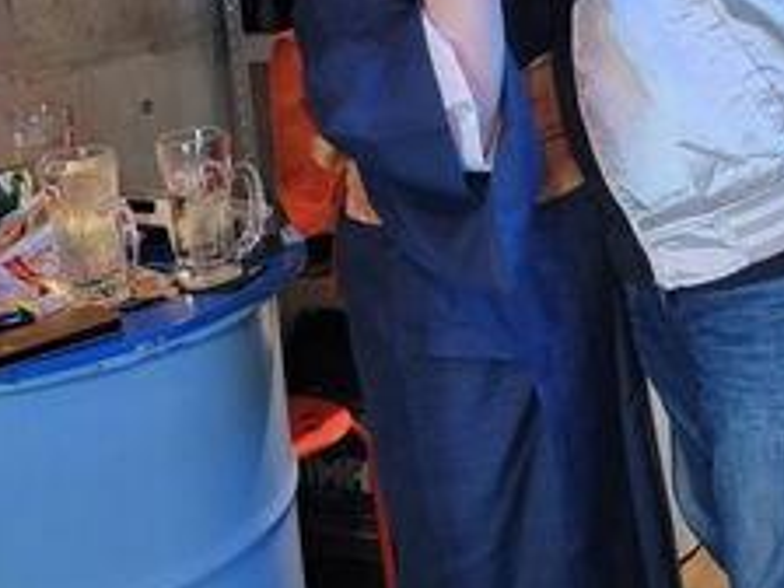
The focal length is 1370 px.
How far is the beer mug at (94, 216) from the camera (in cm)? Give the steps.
Edge pixels: (76, 147), (108, 304)
True size ≈ 17.4 cm
Size in the image = √((108 − 76)² + (304 − 147)²) = 160 px
Distance from the camera = focal length × true size / size in the image = 1370 × 17.4 / 160 = 149.0 cm
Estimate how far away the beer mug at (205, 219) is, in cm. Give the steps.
Edge pixels: (201, 127), (226, 287)
True size ≈ 18.0 cm
Size in the image = √((226 − 201)² + (287 − 127)²) = 162 px
Distance from the camera = focal length × true size / size in the image = 1370 × 18.0 / 162 = 152.2 cm
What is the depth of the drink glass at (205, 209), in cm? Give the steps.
Edge pixels: (201, 127), (226, 287)
True size ≈ 18.0 cm
Size in the image = √((226 − 201)² + (287 − 127)²) = 162 px
Distance from the camera = focal length × true size / size in the image = 1370 × 18.0 / 162 = 152.2 cm
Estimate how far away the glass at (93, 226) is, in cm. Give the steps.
Edge pixels: (75, 147), (108, 304)
True size ≈ 17.4 cm
Size in the image = √((108 − 75)² + (304 − 147)²) = 160 px
Distance from the camera = focal length × true size / size in the image = 1370 × 17.4 / 160 = 149.0 cm
